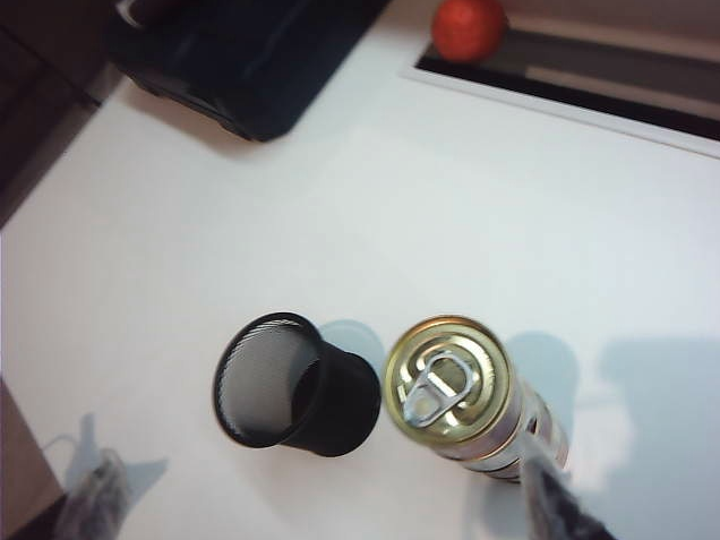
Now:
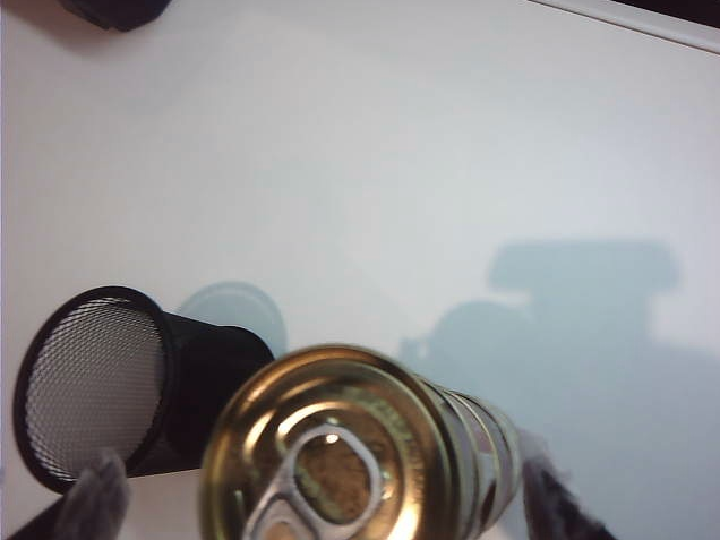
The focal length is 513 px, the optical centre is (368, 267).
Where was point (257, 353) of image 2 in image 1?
[368, 370]
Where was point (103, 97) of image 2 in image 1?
[250, 190]
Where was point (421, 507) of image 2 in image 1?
[492, 387]
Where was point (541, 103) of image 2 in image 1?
[577, 192]
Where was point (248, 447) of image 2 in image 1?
[404, 366]
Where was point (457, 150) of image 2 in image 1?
[515, 225]
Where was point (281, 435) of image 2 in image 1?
[420, 359]
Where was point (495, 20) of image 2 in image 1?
[542, 134]
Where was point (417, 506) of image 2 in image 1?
[490, 387]
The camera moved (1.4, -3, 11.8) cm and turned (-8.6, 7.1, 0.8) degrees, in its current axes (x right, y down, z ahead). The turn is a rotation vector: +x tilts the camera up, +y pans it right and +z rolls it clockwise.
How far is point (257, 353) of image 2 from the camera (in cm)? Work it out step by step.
Match in image 1: (368, 370)
Lens distortion: small
With the camera's turn undone = (368, 370) rotated by (8.6, -7.1, -0.8) degrees = (305, 292)
Parallax in y = 292 - 353 = -61 px
Pixels from centre = 292 - 267 = 25 px
Depth = (focal length × move down - pixels from centre × move ahead) / parallax = (513 × (-3) - 25 × 11.8) / (-61) = (-1539 - 295) / (-61) = -1834 / (-61) = 30.1 cm
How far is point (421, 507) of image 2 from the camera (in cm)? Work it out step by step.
Match in image 1: (492, 387)
Lens distortion: small
With the camera's turn undone = (492, 387) rotated by (8.6, -7.1, -0.8) degrees = (425, 305)
Parallax in y = 305 - 507 = -202 px
Pixels from centre = 305 - 267 = 38 px
Depth = (focal length × move down - pixels from centre × move ahead) / parallax = (513 × (-3) - 38 × 11.8) / (-202) = (-1539 - 448.4) / (-202) = -1987.4 / (-202) = 9.8 cm
